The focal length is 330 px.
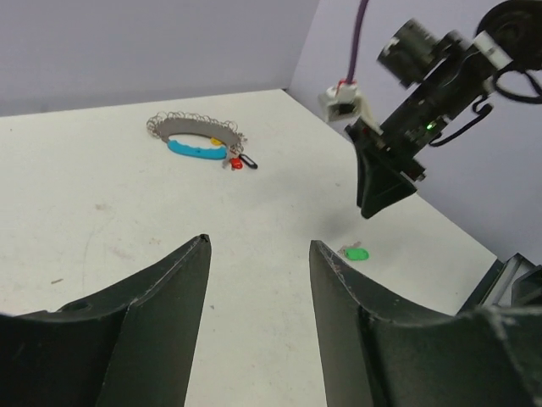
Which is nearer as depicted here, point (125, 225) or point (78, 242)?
point (78, 242)

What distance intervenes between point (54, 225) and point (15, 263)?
67 mm

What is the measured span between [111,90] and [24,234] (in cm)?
36.7

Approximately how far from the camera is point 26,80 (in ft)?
1.834

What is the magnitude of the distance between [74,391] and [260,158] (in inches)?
25.56

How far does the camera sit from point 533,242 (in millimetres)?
679

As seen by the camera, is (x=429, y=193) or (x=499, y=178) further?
(x=429, y=193)

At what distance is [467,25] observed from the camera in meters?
0.657

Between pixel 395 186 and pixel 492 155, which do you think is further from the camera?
pixel 492 155

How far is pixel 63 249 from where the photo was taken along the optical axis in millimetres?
418

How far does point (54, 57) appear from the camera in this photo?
1.842ft

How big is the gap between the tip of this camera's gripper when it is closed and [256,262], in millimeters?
352

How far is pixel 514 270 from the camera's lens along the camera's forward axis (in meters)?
0.673

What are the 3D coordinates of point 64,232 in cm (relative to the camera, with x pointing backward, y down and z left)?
(-43.5, 3.3, 27.0)

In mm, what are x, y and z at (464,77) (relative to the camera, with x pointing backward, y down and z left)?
(-353, -139, -210)

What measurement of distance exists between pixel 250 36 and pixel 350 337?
2.787ft

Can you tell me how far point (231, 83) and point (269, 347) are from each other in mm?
677

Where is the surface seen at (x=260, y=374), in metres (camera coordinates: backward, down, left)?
(-0.380, 0.191, 0.010)

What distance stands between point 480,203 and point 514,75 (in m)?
0.265

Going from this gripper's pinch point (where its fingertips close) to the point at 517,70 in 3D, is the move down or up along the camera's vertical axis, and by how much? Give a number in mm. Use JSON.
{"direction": "up", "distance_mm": 154}

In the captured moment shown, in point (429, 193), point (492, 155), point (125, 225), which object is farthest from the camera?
point (429, 193)

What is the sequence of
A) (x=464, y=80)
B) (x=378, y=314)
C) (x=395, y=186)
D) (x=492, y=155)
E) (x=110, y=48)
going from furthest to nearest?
(x=492, y=155) → (x=110, y=48) → (x=395, y=186) → (x=464, y=80) → (x=378, y=314)

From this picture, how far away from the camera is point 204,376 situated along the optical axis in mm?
361

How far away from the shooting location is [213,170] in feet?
2.030

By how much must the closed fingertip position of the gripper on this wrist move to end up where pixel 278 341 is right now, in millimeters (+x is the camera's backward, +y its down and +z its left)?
(-266, 150, -16)

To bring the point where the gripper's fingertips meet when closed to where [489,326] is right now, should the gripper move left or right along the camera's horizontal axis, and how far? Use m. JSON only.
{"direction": "right", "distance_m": 0.027}

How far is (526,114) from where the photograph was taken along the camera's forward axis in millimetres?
628
